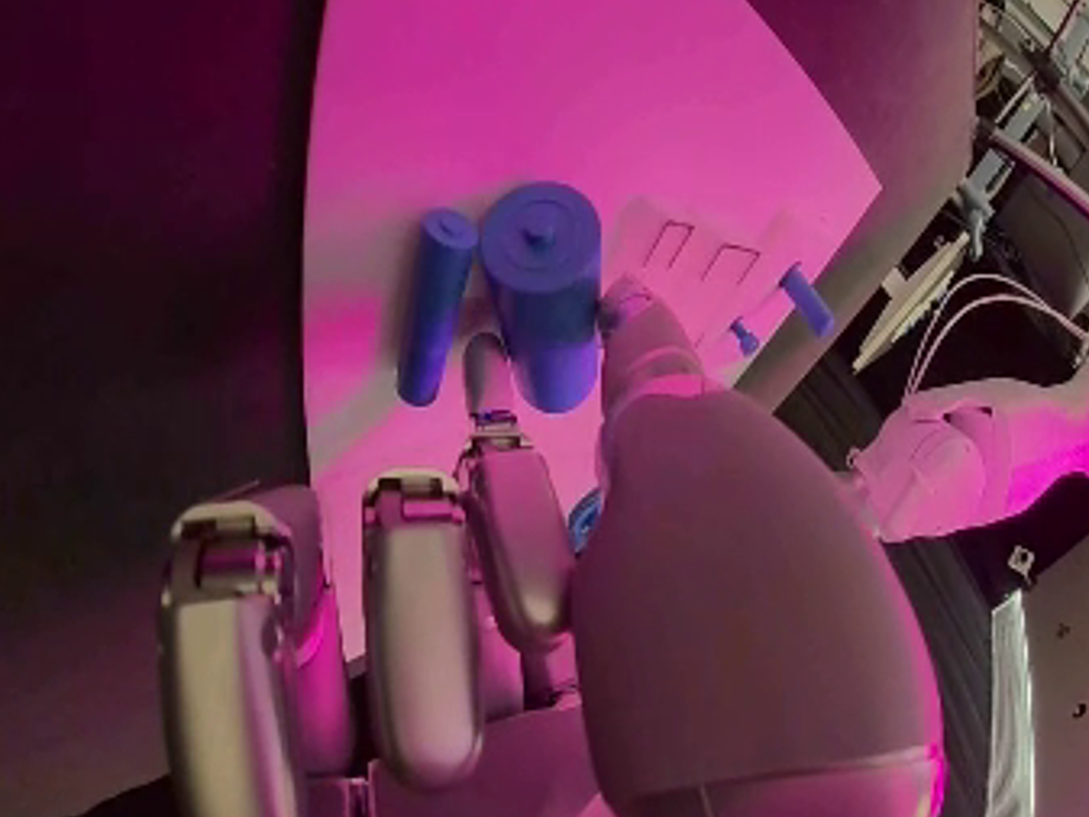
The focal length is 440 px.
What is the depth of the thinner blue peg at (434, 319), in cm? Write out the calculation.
Real span ~ 4.9 cm
Endpoints: (420, 406), (452, 212)
Apparent span = sqrt((452 - 420)**2 + (406 - 212)**2) = 197 px
Depth = focal length * real span / apparent span = 440 * 4.9 / 197 = 10.9 cm
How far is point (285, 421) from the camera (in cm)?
11.9
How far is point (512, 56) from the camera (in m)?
0.086
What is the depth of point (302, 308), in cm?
9.7
